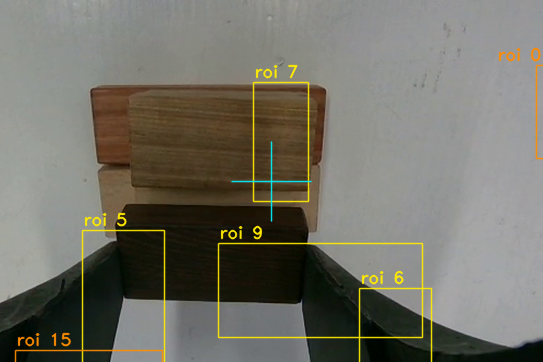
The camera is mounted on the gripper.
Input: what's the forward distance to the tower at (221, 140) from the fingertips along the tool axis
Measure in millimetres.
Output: 21 millimeters
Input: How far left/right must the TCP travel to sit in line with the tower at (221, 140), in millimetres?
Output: right 3 millimeters
